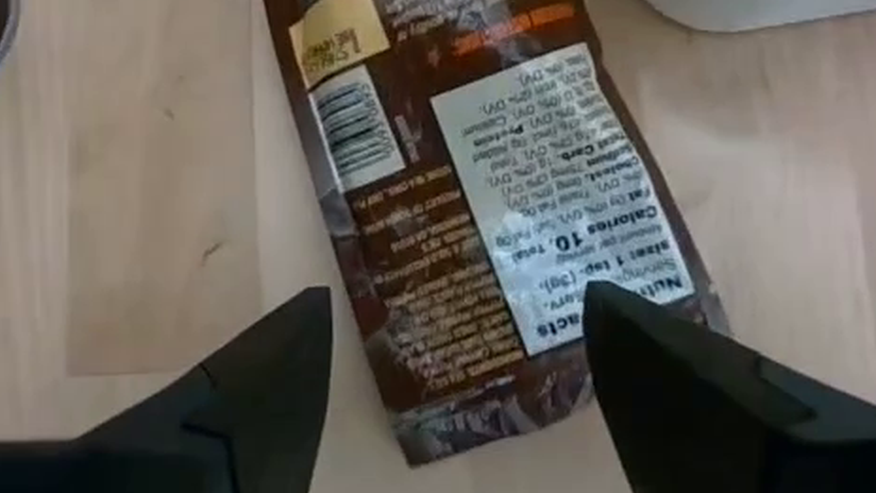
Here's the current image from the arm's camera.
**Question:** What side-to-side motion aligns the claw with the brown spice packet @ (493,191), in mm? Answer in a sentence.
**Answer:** The sideways correction needed to align the end effector with the brown spice packet @ (493,191) is 11 mm to the right.

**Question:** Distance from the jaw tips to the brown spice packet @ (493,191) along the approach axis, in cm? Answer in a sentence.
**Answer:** To be level with the brown spice packet @ (493,191), the gripper must still advance 3.1 cm.

